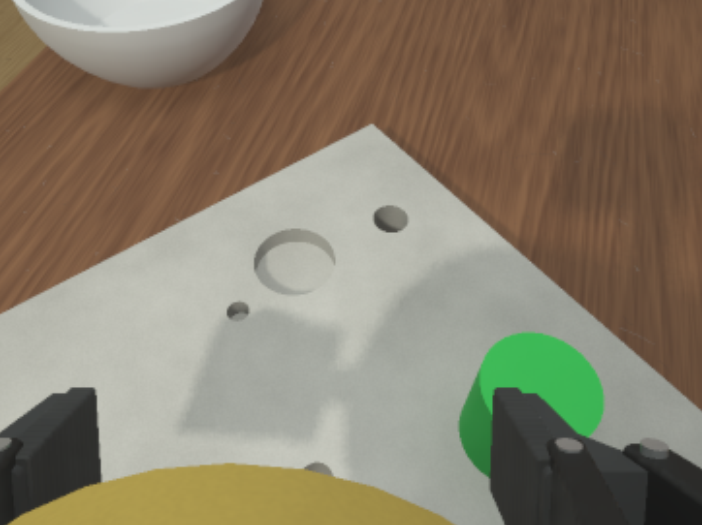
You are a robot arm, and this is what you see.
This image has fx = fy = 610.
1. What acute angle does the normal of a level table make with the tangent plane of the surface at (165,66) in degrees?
26
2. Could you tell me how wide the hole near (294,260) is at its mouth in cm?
3.4
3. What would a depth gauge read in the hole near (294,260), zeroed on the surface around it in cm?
0.9
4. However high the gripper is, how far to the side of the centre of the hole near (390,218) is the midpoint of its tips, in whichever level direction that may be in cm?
12.3
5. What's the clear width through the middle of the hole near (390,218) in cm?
1.5
